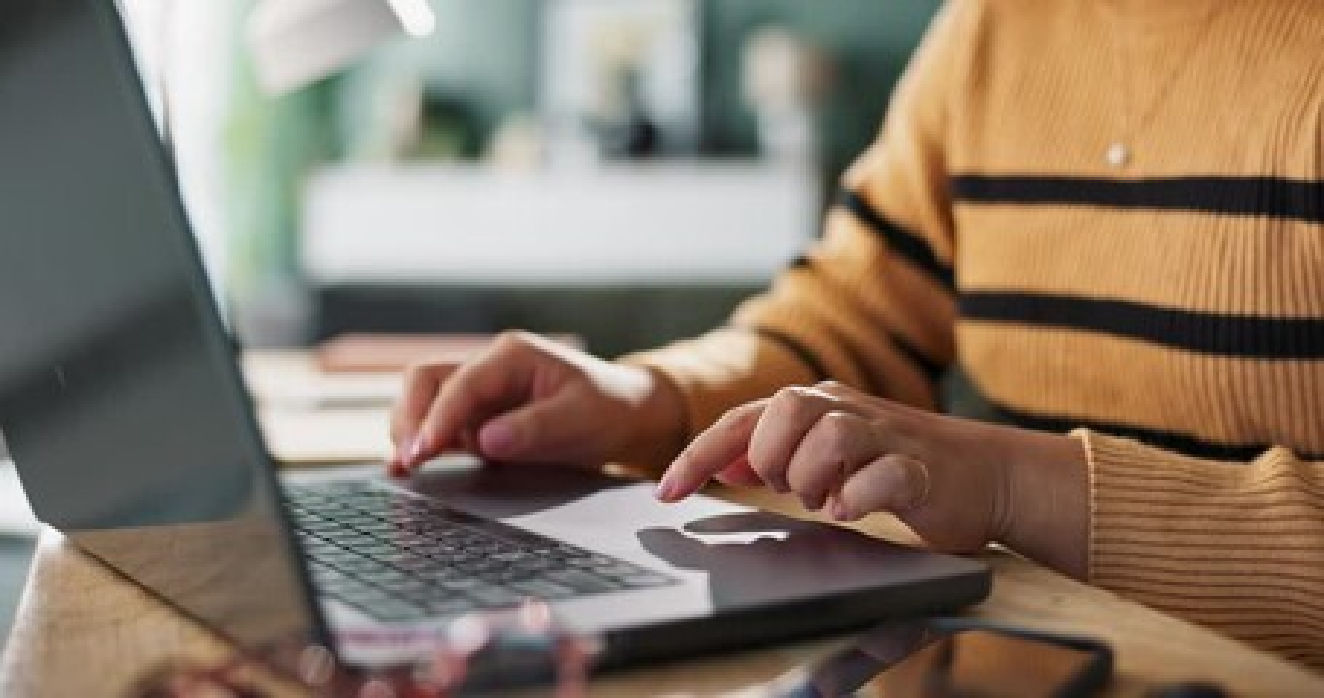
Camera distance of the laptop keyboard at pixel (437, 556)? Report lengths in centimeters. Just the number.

101.7

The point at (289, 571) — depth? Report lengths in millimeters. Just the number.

842

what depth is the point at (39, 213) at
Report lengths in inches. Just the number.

37.1

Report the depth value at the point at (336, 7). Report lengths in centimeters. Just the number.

141.1

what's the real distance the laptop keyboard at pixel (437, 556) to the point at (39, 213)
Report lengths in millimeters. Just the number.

190

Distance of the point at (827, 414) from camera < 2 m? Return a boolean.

true

